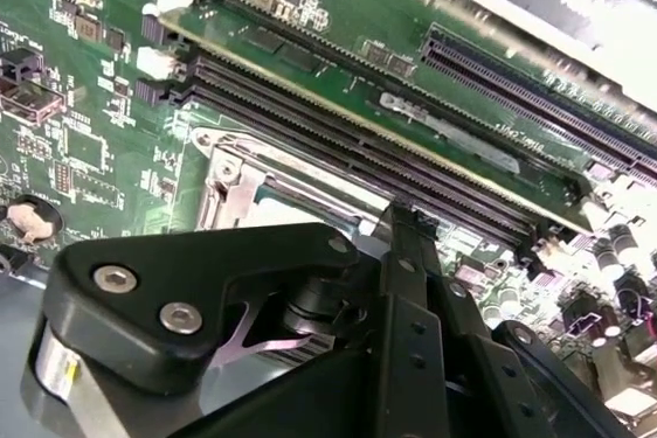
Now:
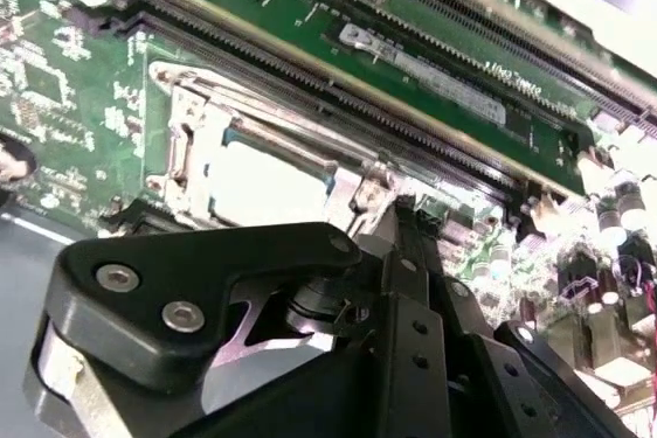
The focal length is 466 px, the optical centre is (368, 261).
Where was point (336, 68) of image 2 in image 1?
[378, 125]
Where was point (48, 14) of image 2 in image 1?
[104, 88]
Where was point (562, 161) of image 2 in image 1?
[569, 203]
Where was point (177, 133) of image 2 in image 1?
[210, 192]
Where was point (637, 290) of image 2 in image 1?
[638, 321]
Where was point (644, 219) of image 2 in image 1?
[637, 255]
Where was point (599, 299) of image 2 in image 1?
[602, 334]
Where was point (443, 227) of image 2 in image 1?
[458, 271]
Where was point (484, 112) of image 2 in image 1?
[502, 164]
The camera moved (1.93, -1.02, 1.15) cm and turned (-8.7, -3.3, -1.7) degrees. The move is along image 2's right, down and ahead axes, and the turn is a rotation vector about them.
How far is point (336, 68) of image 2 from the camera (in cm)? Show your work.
Match in image 1: (378, 125)
Lens distortion: small
Corrected for the turn = (378, 125) rotated by (8.7, 3.3, 1.7) degrees = (412, 44)
Disparity in x = 412 − 336 = 76 px
Pixels from centre = 412 − 368 = 44 px
Depth = (focal length × move right − pixels from centre × move ahead) / disparity = (466 × 1.93 − 44 × 1.15) / 76 = (899.38 − 50.6) / 76 = 848.78 / 76 = 11.2 cm
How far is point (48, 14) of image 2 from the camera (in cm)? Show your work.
Match in image 1: (104, 88)
Lens distortion: small
Corrected for the turn = (104, 88) rotated by (8.7, 3.3, 1.7) degrees = (127, 1)
Disparity in x = 127 − 48 = 79 px
Pixels from centre = 127 − 368 = -241 px
Depth = (focal length × move right − pixels from centre × move ahead) / disparity = (466 × 1.93 − (-241) × 1.15) / 79 = (899.38 − (-277.15)) / 79 = 1176.53 / 79 = 14.9 cm
